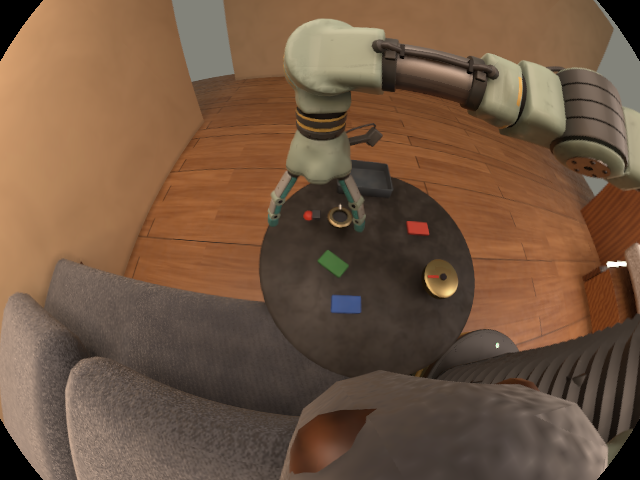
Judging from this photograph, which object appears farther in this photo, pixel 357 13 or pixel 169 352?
pixel 357 13

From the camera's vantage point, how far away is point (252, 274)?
942 millimetres

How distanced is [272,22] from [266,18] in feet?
0.275

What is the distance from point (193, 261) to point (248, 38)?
94.68 inches

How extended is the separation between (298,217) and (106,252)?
1.068 meters

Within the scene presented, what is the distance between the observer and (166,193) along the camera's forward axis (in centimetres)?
116.7

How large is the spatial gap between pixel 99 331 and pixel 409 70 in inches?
32.79

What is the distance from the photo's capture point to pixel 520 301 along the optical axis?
2.887 feet

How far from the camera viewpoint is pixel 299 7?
4.328ft

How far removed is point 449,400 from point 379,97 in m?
2.396

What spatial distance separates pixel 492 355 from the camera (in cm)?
54.5

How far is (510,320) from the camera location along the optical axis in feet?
2.728

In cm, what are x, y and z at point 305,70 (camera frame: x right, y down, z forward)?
(-1.3, -14.7, 15.2)

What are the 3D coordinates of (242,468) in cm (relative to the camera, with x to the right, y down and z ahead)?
(-8.3, 24.4, 13.4)

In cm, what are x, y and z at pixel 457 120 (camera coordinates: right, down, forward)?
(146.2, -127.0, 178.9)

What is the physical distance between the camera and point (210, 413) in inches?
7.82

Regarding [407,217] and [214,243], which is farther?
[214,243]

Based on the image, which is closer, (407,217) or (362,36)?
(362,36)

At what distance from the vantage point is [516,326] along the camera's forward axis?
31.95 inches

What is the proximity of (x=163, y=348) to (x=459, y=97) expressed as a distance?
653mm

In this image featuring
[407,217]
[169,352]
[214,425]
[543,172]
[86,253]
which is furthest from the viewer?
[543,172]

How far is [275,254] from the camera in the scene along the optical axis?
495 mm

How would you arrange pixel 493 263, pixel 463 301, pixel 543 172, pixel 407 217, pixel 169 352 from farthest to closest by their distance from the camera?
1. pixel 543 172
2. pixel 493 263
3. pixel 407 217
4. pixel 463 301
5. pixel 169 352
